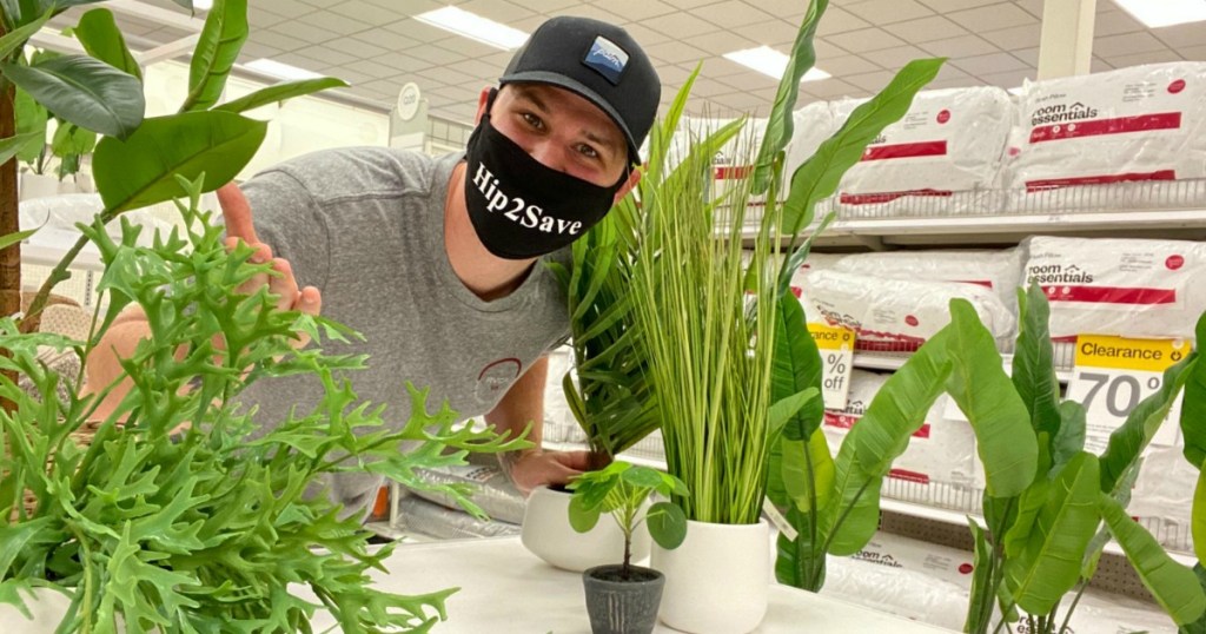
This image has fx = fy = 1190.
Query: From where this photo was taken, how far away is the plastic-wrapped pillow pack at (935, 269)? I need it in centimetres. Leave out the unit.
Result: 267.3
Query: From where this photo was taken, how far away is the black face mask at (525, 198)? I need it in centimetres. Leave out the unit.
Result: 145.9
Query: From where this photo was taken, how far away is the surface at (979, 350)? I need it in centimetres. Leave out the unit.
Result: 126.4
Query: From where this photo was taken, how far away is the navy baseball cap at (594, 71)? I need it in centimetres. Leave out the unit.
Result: 136.6
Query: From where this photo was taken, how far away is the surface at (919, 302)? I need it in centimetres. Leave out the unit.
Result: 254.9
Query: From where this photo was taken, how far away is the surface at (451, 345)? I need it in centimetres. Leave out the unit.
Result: 161.2
